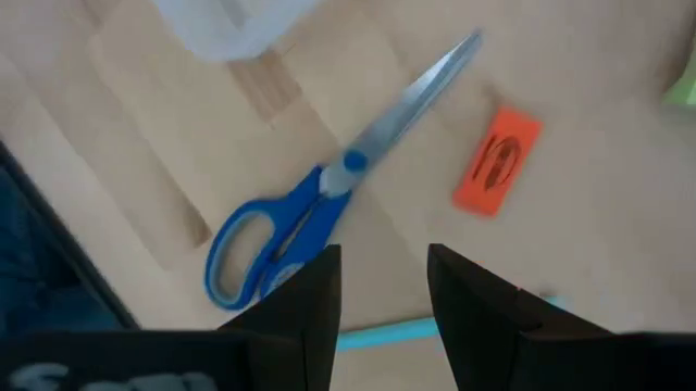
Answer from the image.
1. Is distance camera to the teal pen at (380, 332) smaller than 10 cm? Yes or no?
No.
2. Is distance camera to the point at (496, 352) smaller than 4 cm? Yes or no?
No.
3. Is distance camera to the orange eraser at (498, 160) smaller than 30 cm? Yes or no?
Yes.
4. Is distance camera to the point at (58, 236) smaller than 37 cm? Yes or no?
Yes.
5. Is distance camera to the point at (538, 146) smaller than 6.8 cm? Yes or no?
No.
